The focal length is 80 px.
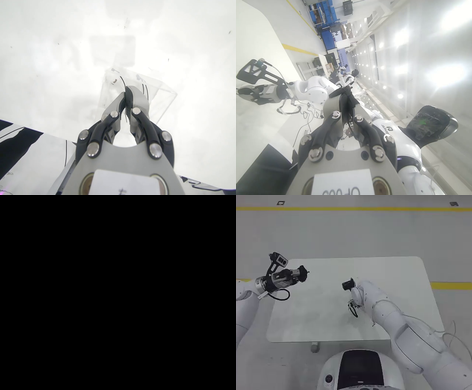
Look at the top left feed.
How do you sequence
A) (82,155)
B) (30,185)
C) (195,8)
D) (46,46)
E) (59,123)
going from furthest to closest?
(30,185) > (59,123) > (46,46) > (195,8) > (82,155)

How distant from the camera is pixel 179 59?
122 mm

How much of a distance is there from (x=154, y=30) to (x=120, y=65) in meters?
0.065

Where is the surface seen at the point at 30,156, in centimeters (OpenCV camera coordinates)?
(-167.1, 115.6, 143.7)

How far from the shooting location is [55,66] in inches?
5.40

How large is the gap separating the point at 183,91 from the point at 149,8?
132 millimetres

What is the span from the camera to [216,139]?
18.7 cm

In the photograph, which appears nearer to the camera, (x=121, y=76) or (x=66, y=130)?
(x=121, y=76)

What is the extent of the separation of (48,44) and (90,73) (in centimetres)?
7.1

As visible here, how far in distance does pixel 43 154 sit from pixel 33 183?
112.0 cm

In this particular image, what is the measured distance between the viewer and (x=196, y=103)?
15.2 centimetres

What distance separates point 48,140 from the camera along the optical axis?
124.4 cm

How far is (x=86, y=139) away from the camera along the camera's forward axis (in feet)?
0.223

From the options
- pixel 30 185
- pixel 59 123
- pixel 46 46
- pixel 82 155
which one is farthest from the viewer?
pixel 30 185

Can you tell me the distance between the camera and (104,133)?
70 mm

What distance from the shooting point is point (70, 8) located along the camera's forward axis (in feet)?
0.341

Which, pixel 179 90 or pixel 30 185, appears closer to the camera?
pixel 179 90

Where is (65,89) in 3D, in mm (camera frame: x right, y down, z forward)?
(-113, -3, 155)

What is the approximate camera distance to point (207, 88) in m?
0.138

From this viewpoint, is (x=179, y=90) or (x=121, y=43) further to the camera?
(x=179, y=90)

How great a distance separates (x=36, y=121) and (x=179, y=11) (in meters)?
0.336

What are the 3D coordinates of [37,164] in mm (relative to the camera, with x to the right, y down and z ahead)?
(-1655, 1384, 1531)

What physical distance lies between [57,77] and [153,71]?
166mm
